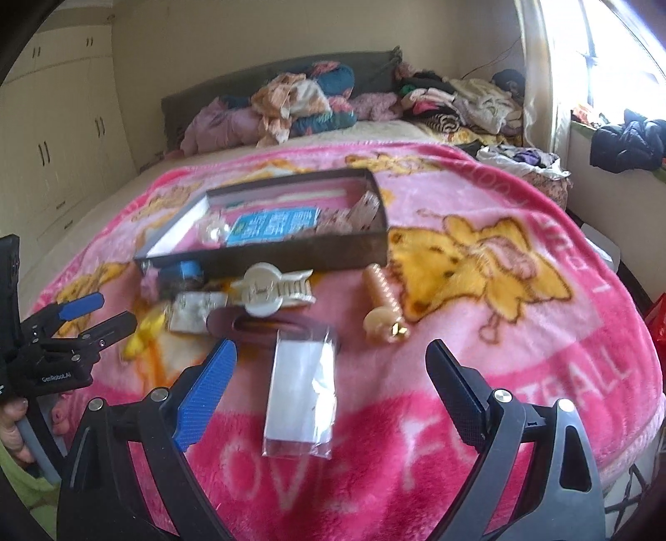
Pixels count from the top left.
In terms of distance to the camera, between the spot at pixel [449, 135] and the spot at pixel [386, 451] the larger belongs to the spot at pixel [449, 135].
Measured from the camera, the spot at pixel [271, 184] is 16.5 inches away.
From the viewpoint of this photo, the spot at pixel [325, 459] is 4.7 inches away.
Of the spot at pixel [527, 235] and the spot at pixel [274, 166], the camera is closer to the spot at pixel [527, 235].
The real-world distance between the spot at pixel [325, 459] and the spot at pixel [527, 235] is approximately 13.1 inches.
